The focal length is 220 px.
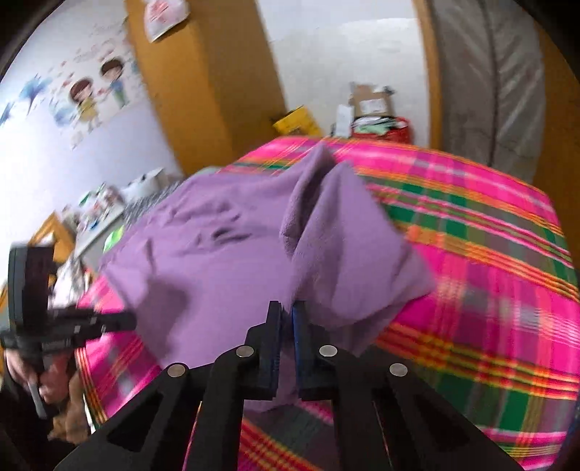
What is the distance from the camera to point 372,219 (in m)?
0.198

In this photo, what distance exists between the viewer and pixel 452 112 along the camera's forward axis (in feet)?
2.966

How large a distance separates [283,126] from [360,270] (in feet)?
4.527

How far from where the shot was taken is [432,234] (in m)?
0.227

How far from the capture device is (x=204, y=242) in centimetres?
30.3

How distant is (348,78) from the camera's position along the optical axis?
0.978 m

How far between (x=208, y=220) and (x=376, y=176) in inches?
11.14

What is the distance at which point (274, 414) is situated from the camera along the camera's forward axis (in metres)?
0.142

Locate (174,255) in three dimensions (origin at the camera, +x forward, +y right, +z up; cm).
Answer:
(30.7, -17.5, -1.0)

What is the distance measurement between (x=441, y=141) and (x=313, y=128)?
82.2cm

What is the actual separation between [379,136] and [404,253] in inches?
37.11

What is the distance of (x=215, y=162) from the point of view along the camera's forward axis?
4.110ft

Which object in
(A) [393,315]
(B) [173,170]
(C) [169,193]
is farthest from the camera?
(B) [173,170]

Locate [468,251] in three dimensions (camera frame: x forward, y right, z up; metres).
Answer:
(0.194, 0.204, -0.003)

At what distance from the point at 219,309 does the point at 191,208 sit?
0.721 ft

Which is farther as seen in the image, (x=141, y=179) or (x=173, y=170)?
(x=173, y=170)

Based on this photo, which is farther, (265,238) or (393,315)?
(265,238)

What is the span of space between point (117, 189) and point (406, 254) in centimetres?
181.6

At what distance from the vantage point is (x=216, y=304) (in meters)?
0.228

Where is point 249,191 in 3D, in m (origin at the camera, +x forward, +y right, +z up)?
(0.332, -0.062, 0.088)

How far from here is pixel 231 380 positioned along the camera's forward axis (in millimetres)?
63

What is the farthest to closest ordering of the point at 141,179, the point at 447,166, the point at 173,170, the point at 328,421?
1. the point at 173,170
2. the point at 141,179
3. the point at 447,166
4. the point at 328,421

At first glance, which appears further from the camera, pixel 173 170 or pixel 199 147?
pixel 173 170
